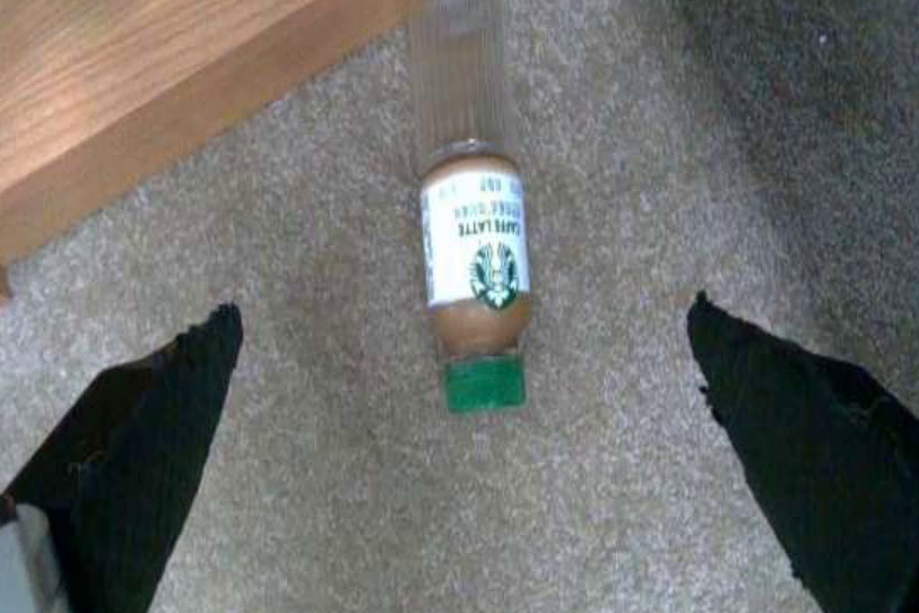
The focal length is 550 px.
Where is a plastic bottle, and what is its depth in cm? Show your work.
Position in the image: (469, 178)
Edges: (420, 194), (523, 185)
Size in the image = √((523 − 420)² + (194 − 185)²) = 103 px
True size ≈ 5.2 cm
Depth = focal length × true size / size in the image = 550 × 5.2 / 103 = 27.8 cm
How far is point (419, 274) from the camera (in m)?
0.32
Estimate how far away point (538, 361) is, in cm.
30.7
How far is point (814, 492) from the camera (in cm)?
8.7
